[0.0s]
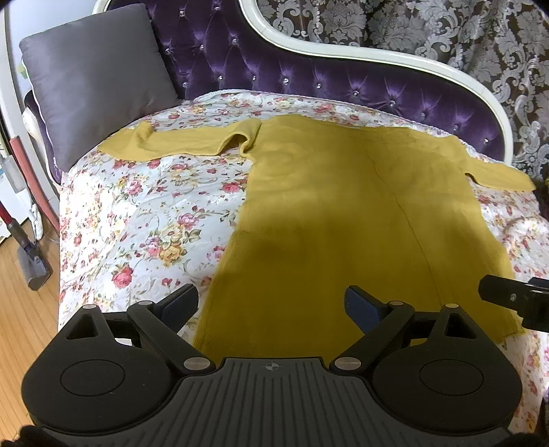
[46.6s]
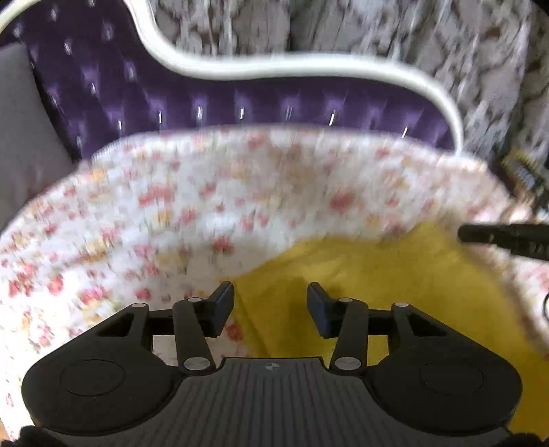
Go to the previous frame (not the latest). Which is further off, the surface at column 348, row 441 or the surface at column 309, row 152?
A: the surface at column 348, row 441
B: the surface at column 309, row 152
B

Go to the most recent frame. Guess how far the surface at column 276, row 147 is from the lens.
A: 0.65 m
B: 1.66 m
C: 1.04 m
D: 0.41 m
D

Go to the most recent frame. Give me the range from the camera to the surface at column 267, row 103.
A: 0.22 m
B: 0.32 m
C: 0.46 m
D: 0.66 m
C

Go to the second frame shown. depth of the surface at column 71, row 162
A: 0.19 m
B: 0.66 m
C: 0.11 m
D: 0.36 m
D

